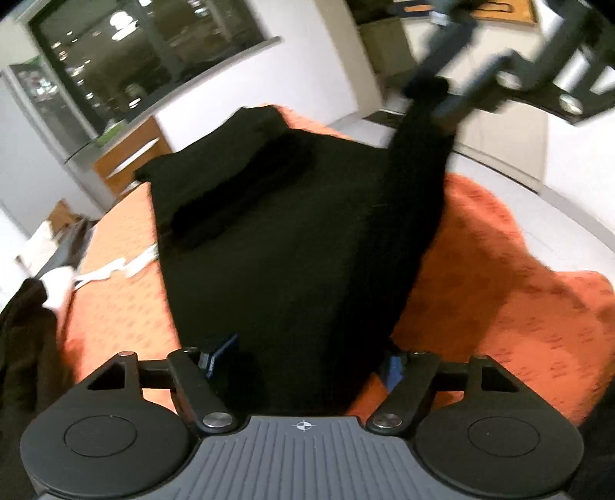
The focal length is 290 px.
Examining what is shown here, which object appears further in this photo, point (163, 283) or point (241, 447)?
point (163, 283)

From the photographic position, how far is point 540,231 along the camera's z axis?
871mm

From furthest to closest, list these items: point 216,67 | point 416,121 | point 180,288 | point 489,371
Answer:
point 216,67
point 180,288
point 416,121
point 489,371

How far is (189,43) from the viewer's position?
1371 millimetres

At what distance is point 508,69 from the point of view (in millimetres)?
74

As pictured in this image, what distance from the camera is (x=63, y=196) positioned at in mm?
1055

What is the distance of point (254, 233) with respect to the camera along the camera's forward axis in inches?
9.78

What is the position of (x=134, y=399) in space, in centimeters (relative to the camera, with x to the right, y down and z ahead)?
(-4.4, 3.4, 5.9)

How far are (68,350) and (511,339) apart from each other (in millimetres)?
491

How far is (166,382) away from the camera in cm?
8.7

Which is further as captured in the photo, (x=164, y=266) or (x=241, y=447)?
(x=164, y=266)

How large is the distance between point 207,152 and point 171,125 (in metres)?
1.68

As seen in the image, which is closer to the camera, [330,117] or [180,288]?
[180,288]

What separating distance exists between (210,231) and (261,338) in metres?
0.14

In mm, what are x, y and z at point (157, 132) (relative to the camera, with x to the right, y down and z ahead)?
(-624, -566, 1028)

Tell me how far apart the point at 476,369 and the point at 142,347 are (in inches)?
10.40

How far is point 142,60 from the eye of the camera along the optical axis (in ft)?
4.30

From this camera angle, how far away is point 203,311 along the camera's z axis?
20.8 centimetres

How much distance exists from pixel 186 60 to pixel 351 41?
1200mm

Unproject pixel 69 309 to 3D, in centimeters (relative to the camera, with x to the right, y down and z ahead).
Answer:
(-41.2, 7.8, 37.9)

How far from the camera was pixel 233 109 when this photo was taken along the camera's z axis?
170.8cm

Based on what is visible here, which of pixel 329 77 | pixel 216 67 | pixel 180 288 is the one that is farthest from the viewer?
pixel 329 77
